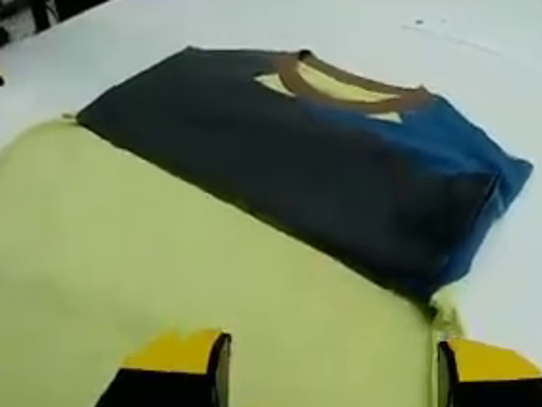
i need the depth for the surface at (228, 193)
24.6cm
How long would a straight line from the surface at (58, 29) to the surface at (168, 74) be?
30.4cm
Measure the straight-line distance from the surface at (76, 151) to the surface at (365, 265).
22.7cm
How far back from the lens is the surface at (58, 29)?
50.9cm
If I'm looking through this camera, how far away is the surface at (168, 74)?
35.7cm
